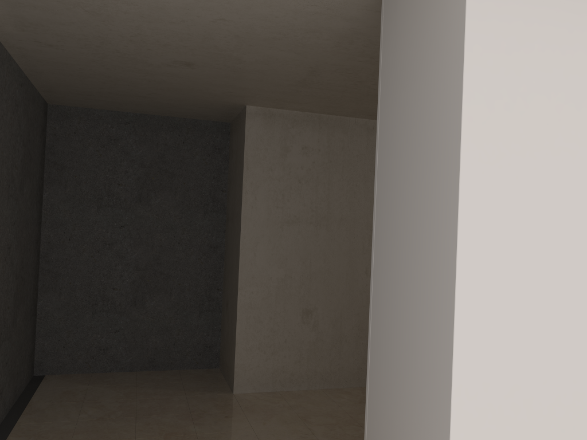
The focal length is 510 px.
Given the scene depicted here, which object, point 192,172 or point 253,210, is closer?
point 253,210

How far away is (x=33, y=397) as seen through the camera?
4.08 meters

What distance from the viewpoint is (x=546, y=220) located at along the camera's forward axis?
1677 millimetres

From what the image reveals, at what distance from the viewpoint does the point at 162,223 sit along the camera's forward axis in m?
4.99

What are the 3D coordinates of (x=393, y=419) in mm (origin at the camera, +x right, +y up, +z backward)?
(375, -747, -1907)

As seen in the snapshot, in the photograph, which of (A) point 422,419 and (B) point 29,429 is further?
(B) point 29,429

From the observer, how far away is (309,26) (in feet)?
8.68

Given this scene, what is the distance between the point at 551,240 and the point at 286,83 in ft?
8.05

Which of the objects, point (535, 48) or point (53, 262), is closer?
point (535, 48)

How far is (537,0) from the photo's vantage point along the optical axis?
167 cm

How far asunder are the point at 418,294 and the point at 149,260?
3.67 m

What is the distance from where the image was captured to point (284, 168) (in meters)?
4.52

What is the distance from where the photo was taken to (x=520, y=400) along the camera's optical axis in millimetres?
1643

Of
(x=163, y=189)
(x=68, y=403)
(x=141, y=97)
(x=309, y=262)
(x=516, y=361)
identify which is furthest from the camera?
(x=163, y=189)

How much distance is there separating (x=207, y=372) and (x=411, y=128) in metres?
3.82

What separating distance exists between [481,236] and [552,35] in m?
0.72

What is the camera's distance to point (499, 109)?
1625 mm

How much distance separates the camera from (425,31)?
71.5 inches

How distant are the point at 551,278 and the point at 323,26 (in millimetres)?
1686

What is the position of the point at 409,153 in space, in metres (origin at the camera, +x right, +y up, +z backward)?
(0.43, 0.25, -1.89)

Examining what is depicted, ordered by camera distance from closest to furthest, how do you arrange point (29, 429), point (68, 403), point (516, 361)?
1. point (516, 361)
2. point (29, 429)
3. point (68, 403)

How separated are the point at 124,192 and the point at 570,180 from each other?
4.08 meters

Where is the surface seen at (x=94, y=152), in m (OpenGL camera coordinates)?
(-1.88, 0.64, -4.81)
